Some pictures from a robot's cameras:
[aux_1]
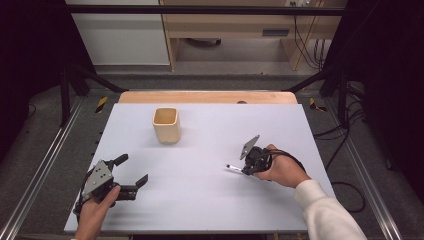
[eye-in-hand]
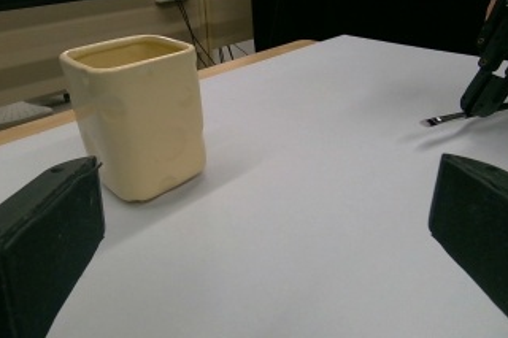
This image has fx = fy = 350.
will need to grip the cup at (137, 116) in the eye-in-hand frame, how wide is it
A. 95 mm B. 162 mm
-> A.
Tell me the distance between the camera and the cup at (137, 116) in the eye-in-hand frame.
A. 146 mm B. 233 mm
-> B.
